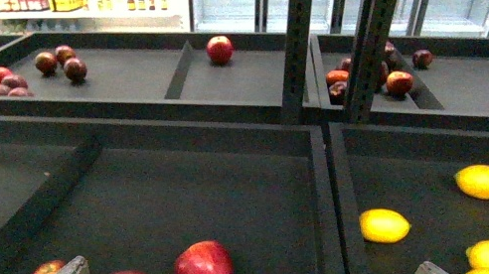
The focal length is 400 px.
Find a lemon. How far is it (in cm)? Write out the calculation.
Location: (383, 225)
Edge pixels: (385, 208), (385, 242)
Apparent size = 242 - 208 = 34 px
True size ≈ 5.8 cm
Distance = focal length * true size / apparent size = 400 * 5.8 / 34 = 68.2 cm
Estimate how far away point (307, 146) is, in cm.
90.5
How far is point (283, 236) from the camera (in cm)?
69.9
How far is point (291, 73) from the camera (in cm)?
88.3
